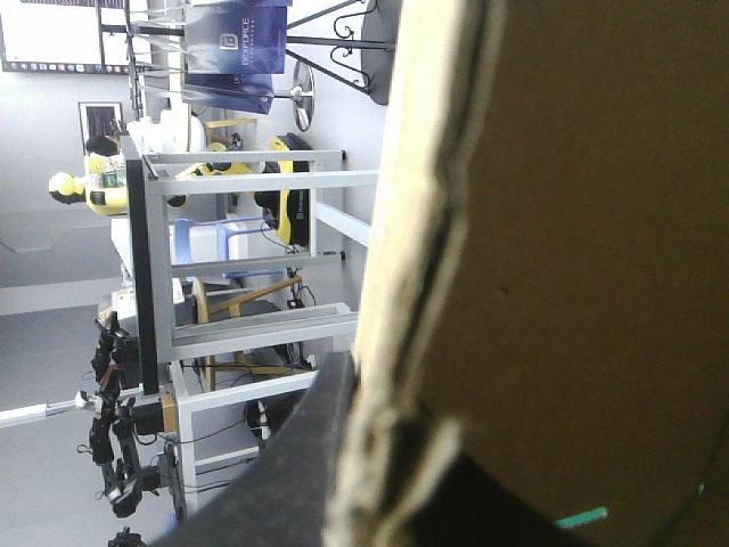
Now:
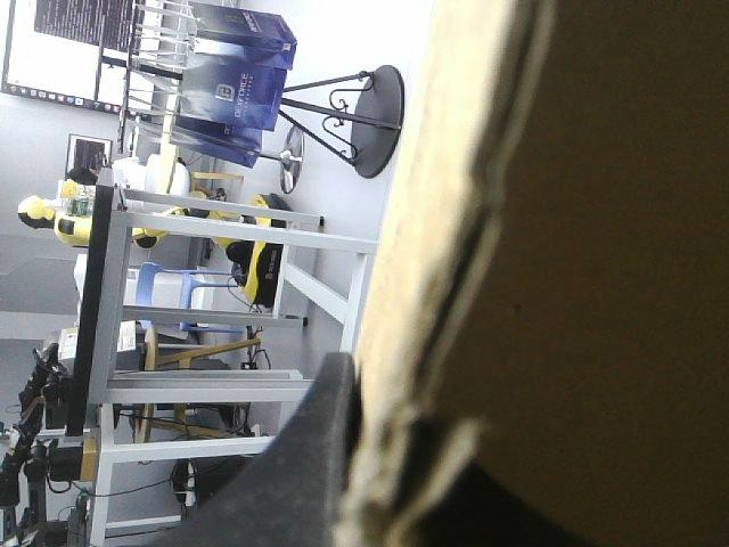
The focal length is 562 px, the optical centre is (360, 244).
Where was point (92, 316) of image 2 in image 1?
[146, 285]
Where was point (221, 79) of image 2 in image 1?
[223, 28]
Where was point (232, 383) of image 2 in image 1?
[284, 325]
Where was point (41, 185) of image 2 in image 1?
[60, 157]
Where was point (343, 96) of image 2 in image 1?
[347, 22]
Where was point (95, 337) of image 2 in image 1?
[152, 305]
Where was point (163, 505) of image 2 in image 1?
[242, 440]
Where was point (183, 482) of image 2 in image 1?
[257, 419]
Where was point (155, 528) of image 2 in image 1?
[237, 460]
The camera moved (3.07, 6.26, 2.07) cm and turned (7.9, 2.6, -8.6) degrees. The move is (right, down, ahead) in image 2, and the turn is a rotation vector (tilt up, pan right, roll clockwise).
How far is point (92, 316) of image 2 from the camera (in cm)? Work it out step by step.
In image 1: (146, 285)
Lens distortion: small
Corrected for the turn = (146, 285) rotated by (-7.9, -2.6, 8.6) degrees = (103, 330)
Disparity in y = 330 − 316 = 14 px
Pixels from centre = 330 − 244 = 86 px
Depth = (focal length × move down − pixels from centre × move ahead) / disparity = (562 × 6.26 − 86 × 2.07) / 14 = (3518.12 − 178.02) / 14 = 3340.1 / 14 = 238.6 cm
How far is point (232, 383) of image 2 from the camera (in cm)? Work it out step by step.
In image 1: (284, 325)
Lens distortion: small
Corrected for the turn = (284, 325) rotated by (-7.9, -2.6, 8.6) degrees = (238, 392)
Disparity in y = 392 − 383 = 9 px, too small to triangulate
Estimated depth ≈ 329.4 cm
